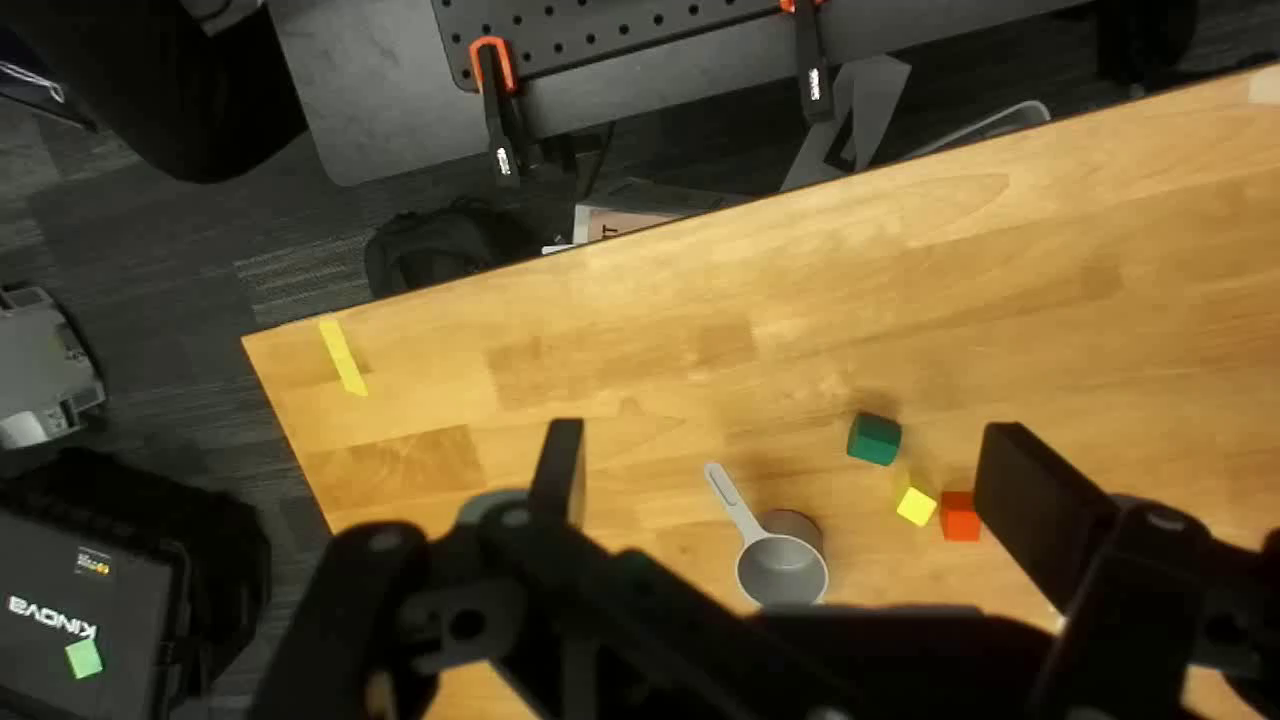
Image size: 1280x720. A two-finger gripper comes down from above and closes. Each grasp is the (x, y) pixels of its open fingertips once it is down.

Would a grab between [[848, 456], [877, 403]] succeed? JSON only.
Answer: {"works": true}

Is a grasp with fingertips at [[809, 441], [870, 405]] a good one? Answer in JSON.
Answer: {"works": false, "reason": "slips"}

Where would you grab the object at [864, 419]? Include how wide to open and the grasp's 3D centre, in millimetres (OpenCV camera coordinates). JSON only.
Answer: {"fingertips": [[839, 424], [906, 441]], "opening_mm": 61, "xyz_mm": [209, 63, 666]}

